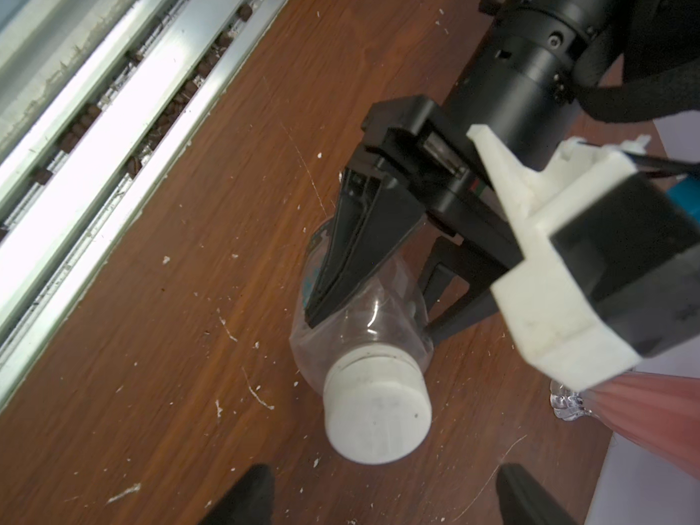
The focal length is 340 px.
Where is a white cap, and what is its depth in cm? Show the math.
Location: (373, 394)
Edge pixels: (325, 417), (426, 390)
Size in pixels = √((426 − 325)² + (417 − 390)²) = 105 px
Actual size ≈ 3.9 cm
Depth = focal length × actual size ÷ size in pixels = 340 × 3.9 ÷ 105 = 12.6 cm
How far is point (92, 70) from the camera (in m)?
0.197
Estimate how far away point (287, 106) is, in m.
0.260
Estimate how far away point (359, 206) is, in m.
0.160
